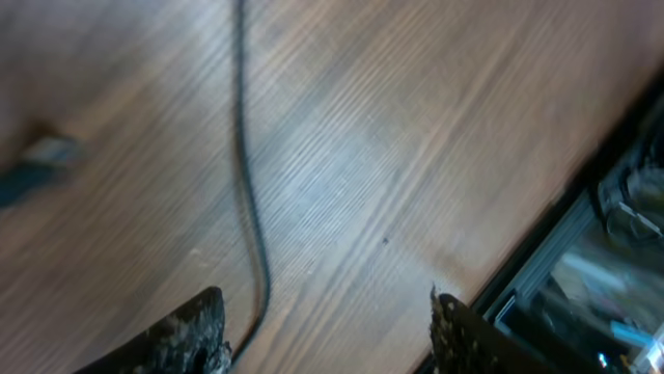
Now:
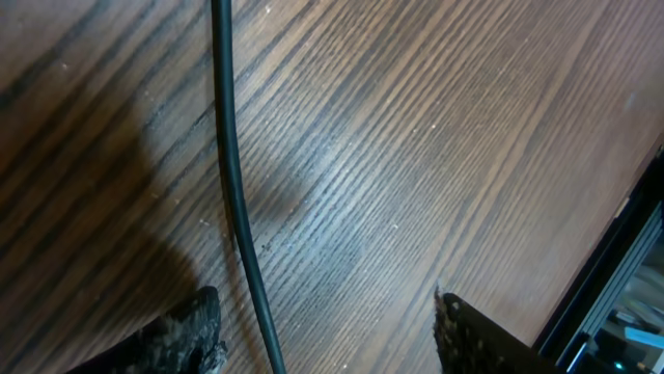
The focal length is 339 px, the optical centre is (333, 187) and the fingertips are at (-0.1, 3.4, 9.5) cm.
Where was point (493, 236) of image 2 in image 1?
[425, 198]
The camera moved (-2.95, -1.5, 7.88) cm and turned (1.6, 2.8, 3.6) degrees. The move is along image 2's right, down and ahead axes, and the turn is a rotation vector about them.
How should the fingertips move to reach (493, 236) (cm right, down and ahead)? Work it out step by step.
Match in image 1: (425, 198)
Lens distortion: small
Without the rotation = (425, 198) rotated by (-1.6, -2.8, -3.6) degrees = (408, 202)
Parallax in x = 408 - 493 = -85 px
Pixels from centre = 408 - 333 = 75 px
Depth = (focal length * move right - pixels from centre * move ahead) / parallax = (339 * (-2.95) - 75 * 7.88) / (-85) = (-1000.05 - 591) / (-85) = -1591.05 / (-85) = 18.7 cm
Right of the camera = (x - centre x) * depth / focal length = (493 - 333) * 18.7 / 339 = 8.8 cm
Down from the camera = (y - centre y) * depth / focal length = (236 - 187) * 18.7 / 339 = 2.7 cm
From the fingertips = (right, down, depth) - fingertips = (8.8, 2.7, 18.7) - (-0.1, 3.4, 9.5) = (8.9, -0.7, 9.2) cm
Between the fingers? no
